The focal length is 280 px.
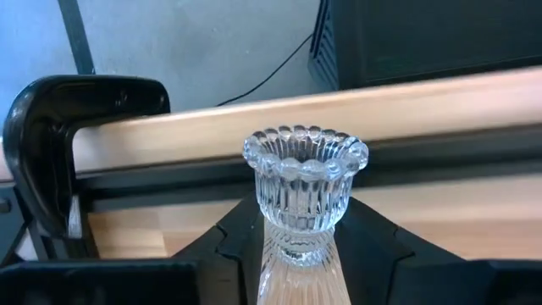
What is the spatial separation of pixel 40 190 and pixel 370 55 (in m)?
0.522

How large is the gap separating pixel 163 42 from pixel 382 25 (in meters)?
0.738

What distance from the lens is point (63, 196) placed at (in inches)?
5.37

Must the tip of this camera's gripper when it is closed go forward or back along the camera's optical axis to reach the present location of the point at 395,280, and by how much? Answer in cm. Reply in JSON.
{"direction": "back", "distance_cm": 5.0}

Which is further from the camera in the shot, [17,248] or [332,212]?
[17,248]

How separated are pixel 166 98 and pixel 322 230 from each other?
0.657ft

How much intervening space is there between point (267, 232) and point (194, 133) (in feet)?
0.255

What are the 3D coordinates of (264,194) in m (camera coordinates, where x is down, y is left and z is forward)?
(0.012, 0.003, 0.087)

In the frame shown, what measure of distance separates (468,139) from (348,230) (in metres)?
0.078

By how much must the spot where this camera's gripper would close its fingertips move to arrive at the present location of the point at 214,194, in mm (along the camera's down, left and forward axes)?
(1, 41, 34)

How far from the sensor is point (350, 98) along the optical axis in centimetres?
13.5

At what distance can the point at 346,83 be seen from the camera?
20.74 inches

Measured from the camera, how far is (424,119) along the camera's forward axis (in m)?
0.132

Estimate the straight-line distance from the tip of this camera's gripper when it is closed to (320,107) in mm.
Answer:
53

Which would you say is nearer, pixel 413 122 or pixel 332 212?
pixel 332 212

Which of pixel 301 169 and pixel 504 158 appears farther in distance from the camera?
pixel 504 158

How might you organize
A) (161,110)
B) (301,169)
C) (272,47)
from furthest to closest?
1. (272,47)
2. (161,110)
3. (301,169)

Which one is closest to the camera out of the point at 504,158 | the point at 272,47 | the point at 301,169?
the point at 301,169

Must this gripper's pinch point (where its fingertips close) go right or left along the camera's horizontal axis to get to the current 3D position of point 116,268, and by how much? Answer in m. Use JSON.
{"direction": "left", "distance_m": 0.030}

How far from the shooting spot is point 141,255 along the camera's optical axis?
0.567 feet

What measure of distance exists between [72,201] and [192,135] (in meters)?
0.069

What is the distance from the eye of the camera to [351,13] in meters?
0.495

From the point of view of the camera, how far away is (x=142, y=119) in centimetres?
15.3

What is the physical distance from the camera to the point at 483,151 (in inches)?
4.78

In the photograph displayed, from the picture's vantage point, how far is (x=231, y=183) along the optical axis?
0.456 ft

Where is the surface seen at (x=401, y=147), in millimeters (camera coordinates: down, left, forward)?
(-4, -59, 125)

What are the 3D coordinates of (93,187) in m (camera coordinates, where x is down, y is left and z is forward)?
(0.017, 0.094, 0.143)
